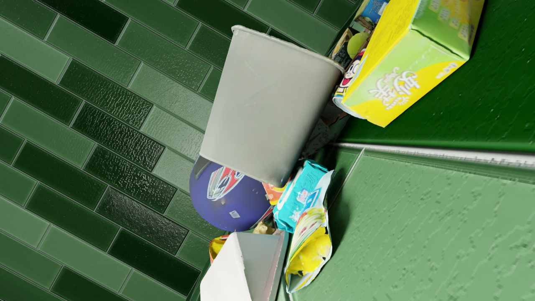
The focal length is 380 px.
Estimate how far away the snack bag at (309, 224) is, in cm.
52.2
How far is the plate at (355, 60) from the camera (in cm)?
105.5
